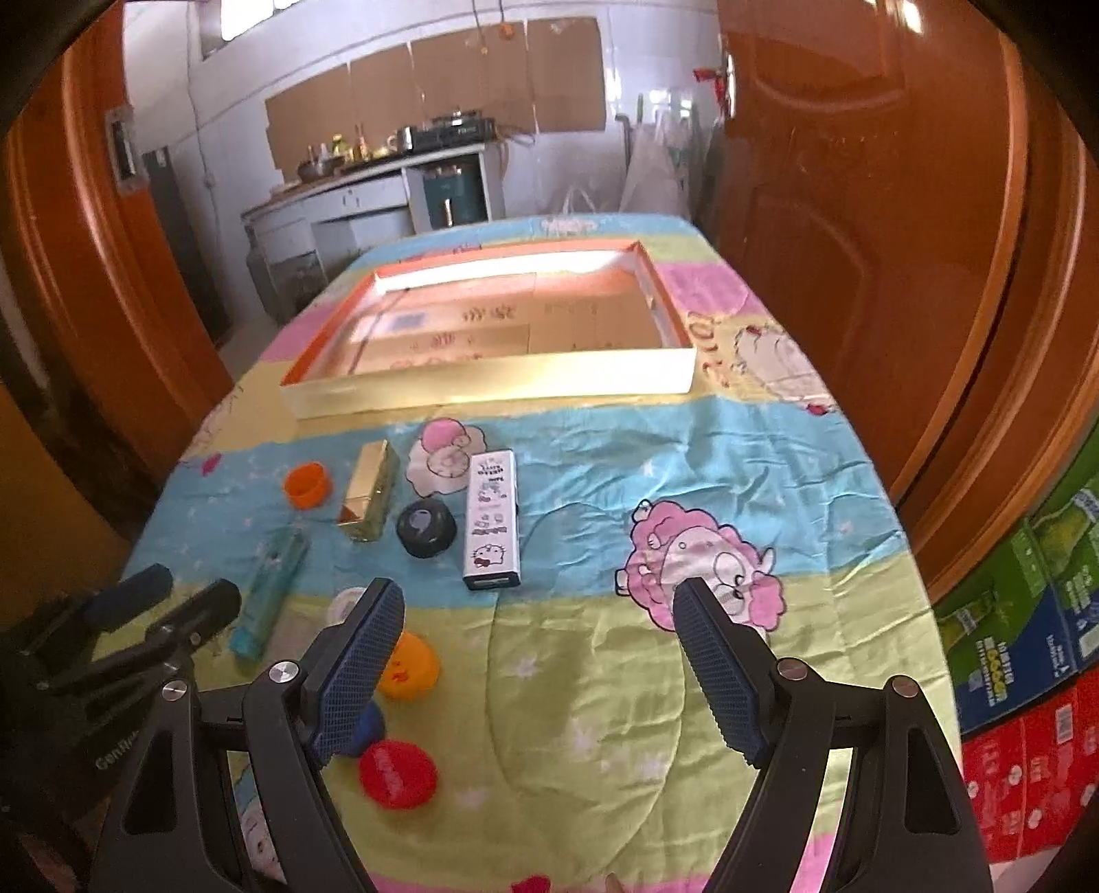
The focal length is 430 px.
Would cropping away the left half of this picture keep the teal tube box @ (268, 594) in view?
No.
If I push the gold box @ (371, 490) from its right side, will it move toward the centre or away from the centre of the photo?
Away from the centre.
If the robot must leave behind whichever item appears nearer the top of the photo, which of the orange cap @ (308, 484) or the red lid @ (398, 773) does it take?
The red lid.
